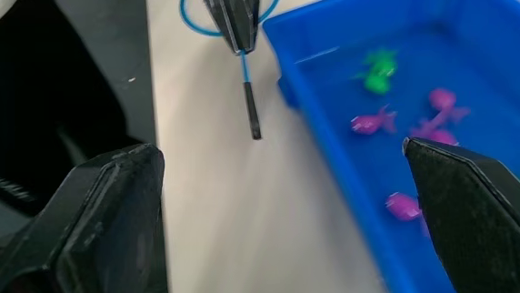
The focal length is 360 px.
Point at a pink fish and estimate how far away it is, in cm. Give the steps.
Position in the image: (365, 125)
Edges: (350, 121), (394, 118)
Size in pixels = sqrt((394 - 350)^2 + (121 - 118)^2) = 44 px
Physical size ≈ 3.7 cm
Depth = focal length * physical size / size in pixels = 360 * 3.7 / 44 = 30.3 cm
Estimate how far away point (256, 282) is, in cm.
25.9
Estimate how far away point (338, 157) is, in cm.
22.9
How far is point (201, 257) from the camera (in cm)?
28.2
